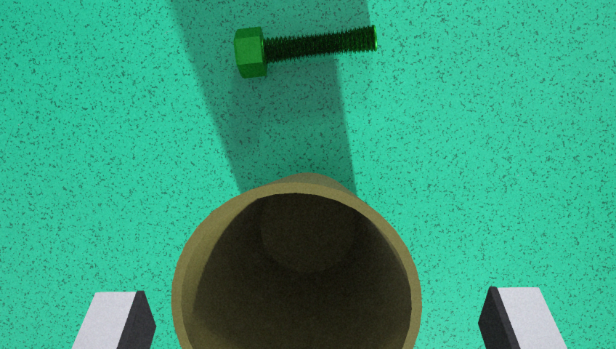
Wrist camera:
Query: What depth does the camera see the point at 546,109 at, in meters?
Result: about 0.226m
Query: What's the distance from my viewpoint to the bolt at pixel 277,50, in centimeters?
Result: about 21.4cm
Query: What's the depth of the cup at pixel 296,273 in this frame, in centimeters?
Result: about 23.5cm
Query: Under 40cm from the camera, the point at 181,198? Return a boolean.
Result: true
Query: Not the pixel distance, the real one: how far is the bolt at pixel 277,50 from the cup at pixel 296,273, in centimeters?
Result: about 10.4cm
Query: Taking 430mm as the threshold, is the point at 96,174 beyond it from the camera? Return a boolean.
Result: false
